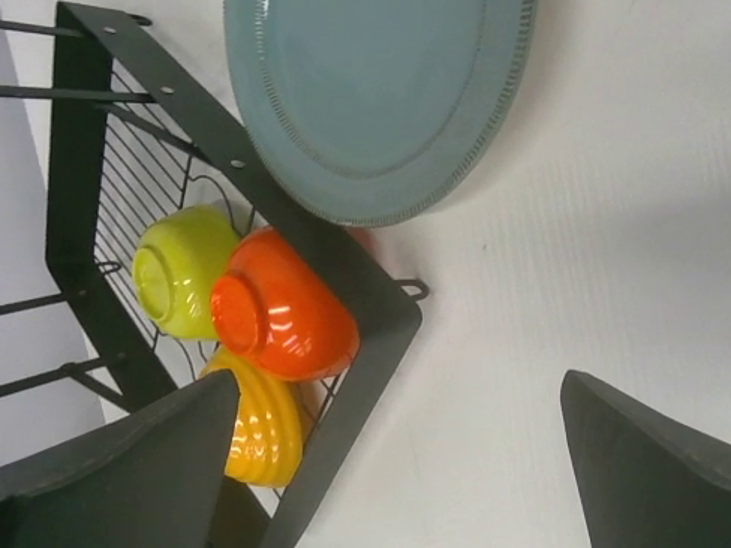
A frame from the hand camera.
- After a vertical flip (top swapped with bottom), which half of the image would the yellow bowl at (183,252) be in, right or left?
- left
- Relative to the yellow bowl at (183,252), is steering to the right a move away from or toward it?
- away from
